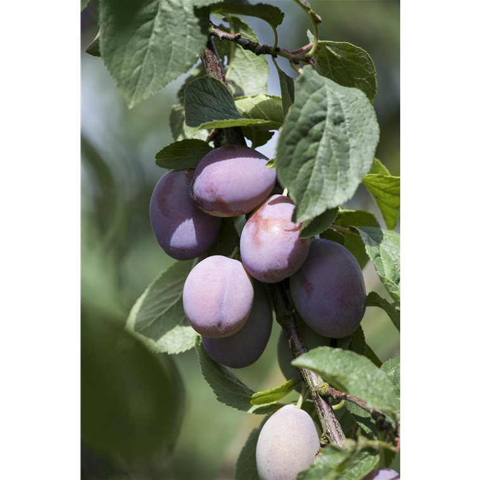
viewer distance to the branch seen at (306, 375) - 42cm
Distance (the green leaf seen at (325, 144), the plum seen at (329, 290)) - 9cm
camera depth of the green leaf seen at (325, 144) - 36cm
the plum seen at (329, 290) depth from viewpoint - 42cm
